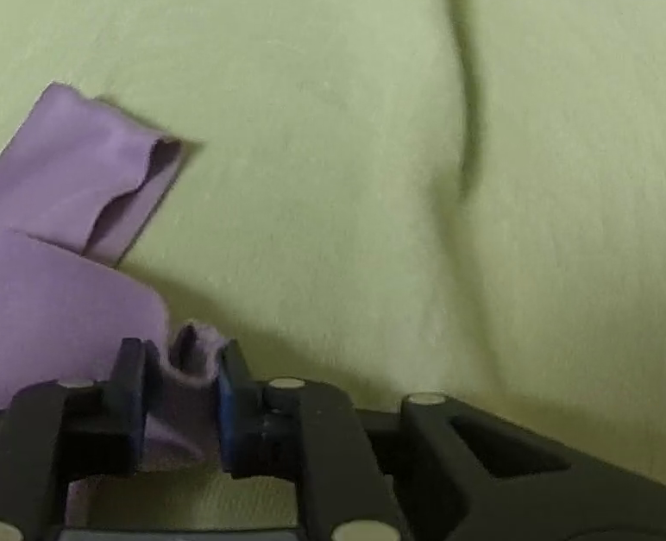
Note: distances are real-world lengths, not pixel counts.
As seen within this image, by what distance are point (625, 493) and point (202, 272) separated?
0.138 m

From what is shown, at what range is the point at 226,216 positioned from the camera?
191 millimetres

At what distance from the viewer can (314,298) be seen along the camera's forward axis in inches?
6.75

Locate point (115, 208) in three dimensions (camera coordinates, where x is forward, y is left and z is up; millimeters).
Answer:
(185, 65, 18)

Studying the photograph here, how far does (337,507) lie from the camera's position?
0.221 ft

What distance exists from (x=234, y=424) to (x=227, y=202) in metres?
0.108

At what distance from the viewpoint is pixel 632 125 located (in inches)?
6.62

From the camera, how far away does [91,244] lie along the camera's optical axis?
181 mm

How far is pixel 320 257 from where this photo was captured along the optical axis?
0.581ft

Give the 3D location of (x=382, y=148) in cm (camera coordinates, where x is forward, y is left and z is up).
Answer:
(18.7, -1.5, 3.5)

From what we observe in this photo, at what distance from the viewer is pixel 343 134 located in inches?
7.64

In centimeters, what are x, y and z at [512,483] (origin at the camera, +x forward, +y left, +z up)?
(7.1, -2.2, -2.5)

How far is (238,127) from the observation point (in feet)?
0.678

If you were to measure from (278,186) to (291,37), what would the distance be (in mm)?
61

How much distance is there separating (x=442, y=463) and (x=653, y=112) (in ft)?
0.450

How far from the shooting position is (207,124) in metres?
0.210

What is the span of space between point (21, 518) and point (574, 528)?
58 mm

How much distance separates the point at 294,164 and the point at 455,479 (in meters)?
0.137
